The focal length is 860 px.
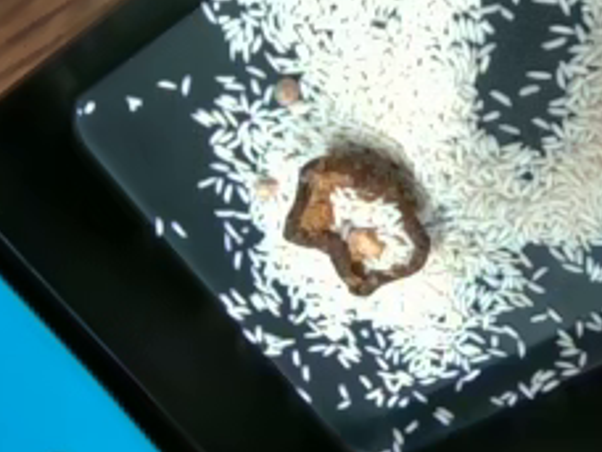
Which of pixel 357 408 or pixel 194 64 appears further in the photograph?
pixel 357 408

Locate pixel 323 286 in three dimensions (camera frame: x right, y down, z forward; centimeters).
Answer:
(0.9, 2.0, 29.1)

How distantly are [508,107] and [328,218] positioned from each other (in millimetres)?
61

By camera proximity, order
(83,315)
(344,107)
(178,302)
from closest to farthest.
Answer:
(344,107)
(83,315)
(178,302)

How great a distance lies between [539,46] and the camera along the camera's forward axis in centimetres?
22.9

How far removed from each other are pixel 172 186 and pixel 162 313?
4.2cm

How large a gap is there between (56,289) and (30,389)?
96mm

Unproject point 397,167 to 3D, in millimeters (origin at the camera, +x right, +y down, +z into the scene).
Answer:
(30, -18, 261)

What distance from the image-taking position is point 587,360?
274mm

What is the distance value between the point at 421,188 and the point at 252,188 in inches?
2.17

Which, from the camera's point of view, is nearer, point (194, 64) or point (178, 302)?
point (194, 64)

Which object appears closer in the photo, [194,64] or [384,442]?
[194,64]

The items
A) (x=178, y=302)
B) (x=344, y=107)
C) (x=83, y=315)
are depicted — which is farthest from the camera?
(x=178, y=302)

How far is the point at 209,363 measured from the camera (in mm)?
305

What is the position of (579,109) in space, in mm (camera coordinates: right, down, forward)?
(79, -33, 234)

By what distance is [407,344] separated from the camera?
29.2 centimetres

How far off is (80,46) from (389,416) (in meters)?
0.16

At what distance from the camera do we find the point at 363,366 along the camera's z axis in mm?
303

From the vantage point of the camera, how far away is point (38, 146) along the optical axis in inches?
11.15

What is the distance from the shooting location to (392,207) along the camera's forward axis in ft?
0.81

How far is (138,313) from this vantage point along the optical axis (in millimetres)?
294

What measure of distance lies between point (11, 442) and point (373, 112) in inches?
8.49

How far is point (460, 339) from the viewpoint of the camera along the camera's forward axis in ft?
0.93
